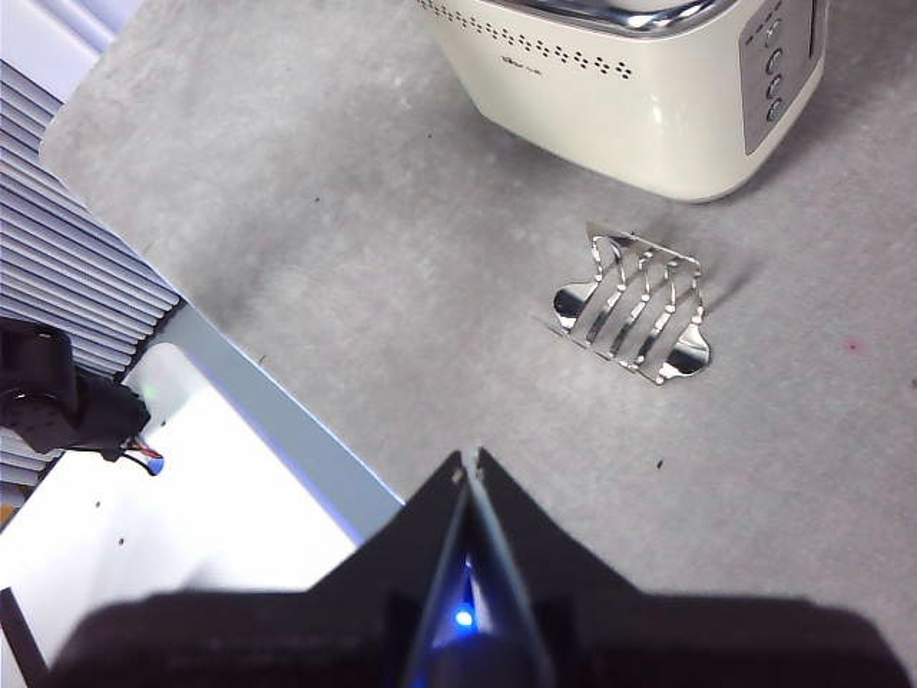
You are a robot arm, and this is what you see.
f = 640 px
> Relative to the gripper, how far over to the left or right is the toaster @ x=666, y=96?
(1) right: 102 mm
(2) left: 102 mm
(1) right: 102 mm
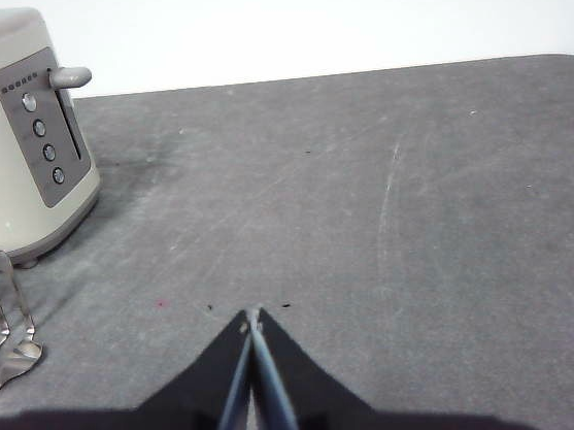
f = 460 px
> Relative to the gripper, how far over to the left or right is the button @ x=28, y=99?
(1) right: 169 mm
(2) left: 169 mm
(2) left: 169 mm
